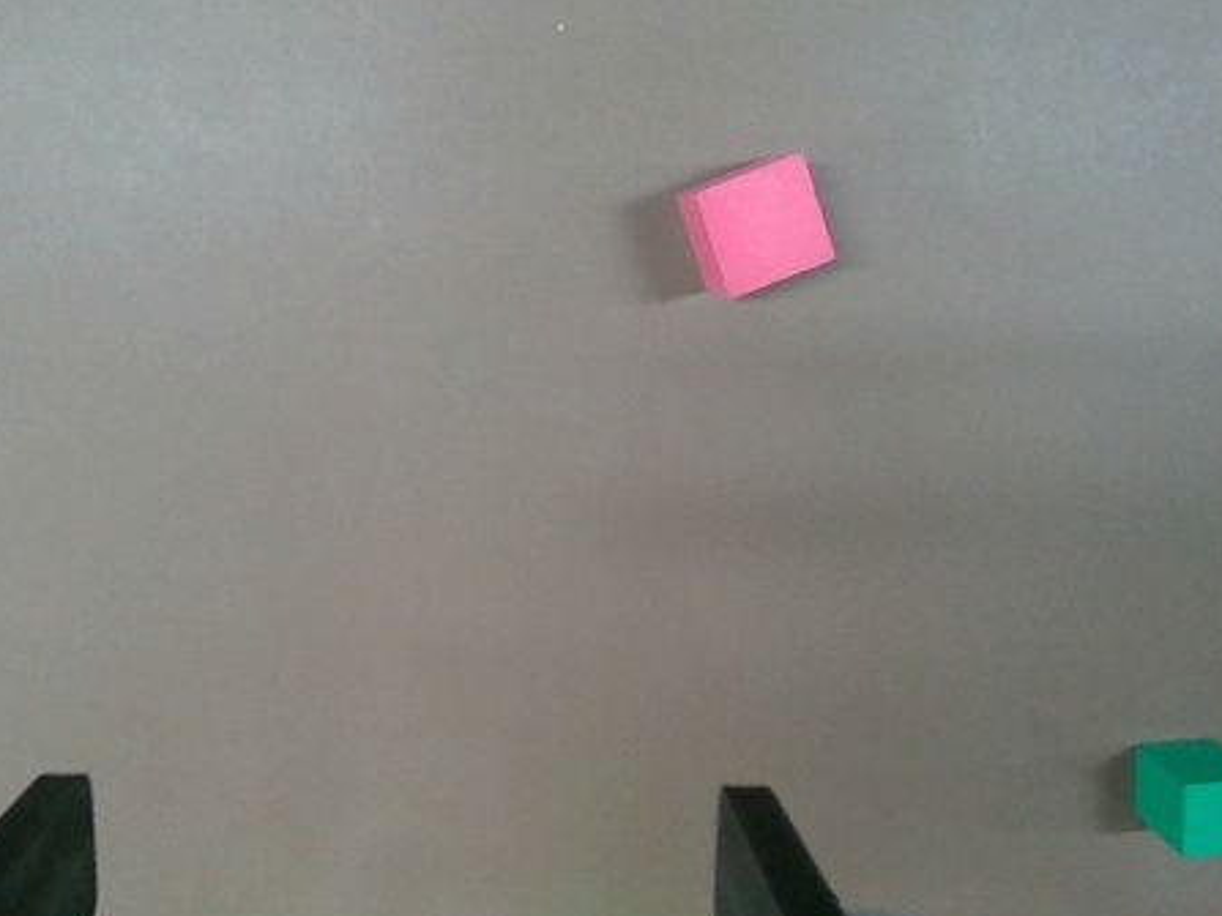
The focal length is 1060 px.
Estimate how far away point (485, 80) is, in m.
0.599
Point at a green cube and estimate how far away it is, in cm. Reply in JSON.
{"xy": [1204, 794], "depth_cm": 62.5}
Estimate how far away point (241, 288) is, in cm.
62.8
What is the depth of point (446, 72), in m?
0.599
